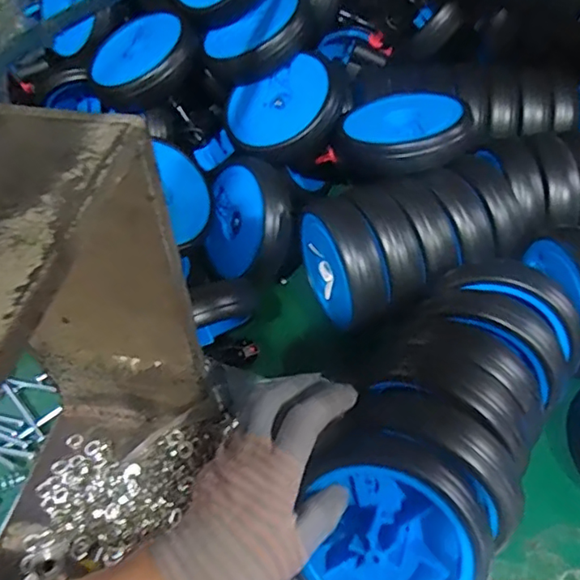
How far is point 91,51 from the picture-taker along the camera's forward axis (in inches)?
27.27

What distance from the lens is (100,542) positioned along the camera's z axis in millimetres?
441

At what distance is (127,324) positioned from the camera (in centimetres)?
41.1

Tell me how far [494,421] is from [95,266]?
0.946ft

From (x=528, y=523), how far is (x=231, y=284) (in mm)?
311

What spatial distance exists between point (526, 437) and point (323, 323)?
21.5 centimetres

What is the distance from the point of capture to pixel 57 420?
518 mm

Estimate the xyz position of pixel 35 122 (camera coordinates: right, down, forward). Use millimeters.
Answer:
(-123, -81, 273)

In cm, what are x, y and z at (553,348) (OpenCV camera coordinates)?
(21.3, 4.7, 45.9)

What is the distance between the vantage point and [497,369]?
425 mm

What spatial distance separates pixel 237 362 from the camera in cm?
50.8

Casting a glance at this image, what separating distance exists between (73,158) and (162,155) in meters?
0.33

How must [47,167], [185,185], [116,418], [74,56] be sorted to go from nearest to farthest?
[47,167], [116,418], [185,185], [74,56]

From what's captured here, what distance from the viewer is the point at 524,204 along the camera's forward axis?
1.784 ft

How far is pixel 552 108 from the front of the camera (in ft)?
2.10

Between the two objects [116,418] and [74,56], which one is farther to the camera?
[74,56]

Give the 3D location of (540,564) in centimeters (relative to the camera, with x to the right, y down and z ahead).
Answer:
(19.1, 20.9, 43.2)

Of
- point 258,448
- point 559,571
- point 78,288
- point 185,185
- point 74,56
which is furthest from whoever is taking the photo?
point 74,56

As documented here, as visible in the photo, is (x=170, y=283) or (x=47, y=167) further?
(x=170, y=283)

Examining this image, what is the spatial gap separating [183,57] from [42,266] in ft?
1.59

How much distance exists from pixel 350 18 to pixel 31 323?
2.181ft

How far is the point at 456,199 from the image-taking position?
528 millimetres

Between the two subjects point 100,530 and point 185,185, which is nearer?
point 100,530
